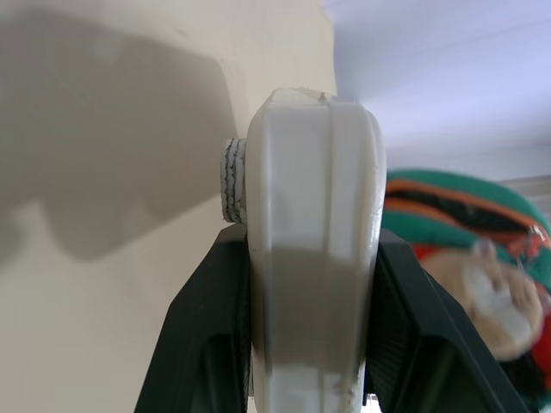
Does pixel [392, 251] fall at a range of less than 1.4 inches from the camera? Yes or no? Answer: no
Pixel [251, 323] to pixel [341, 388], how far in inches? Just the number. Answer: 1.0
Work out how far pixel [225, 264] is from pixel [392, 251]. I need it in inches. Just the number. Answer: 1.4
Let me check the distance from pixel [355, 395] to pixel [231, 199]. I need it in inches. Just the number. Answer: 2.1
What is the depth value of pixel [225, 264] in inches? Just the number. Answer: 2.7
